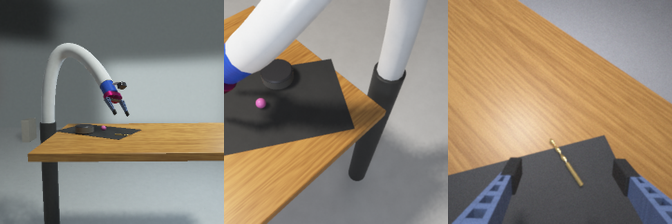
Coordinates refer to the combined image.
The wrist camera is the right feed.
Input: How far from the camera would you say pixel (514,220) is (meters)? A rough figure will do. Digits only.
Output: 0.16
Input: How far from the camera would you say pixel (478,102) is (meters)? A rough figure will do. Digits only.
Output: 0.23
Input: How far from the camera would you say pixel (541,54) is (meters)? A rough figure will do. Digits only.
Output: 0.31
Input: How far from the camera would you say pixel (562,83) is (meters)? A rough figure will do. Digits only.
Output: 0.28
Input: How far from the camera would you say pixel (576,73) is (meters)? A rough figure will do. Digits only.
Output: 0.30
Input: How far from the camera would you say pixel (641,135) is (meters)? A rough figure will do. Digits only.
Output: 0.26
